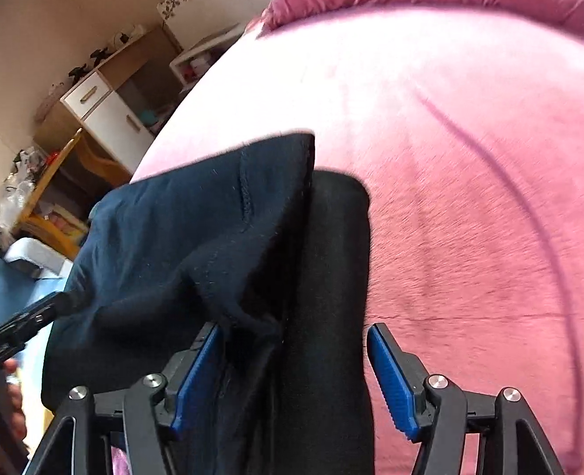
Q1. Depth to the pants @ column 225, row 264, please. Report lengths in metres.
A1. 0.114 metres

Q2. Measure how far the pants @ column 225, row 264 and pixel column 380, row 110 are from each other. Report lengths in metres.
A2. 0.240 metres

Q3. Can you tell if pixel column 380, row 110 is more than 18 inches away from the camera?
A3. no

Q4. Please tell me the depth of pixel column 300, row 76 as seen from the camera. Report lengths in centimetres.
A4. 37.1 centimetres

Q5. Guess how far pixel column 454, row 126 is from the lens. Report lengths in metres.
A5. 0.211 metres

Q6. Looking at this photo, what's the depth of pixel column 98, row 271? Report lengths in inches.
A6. 7.6 inches

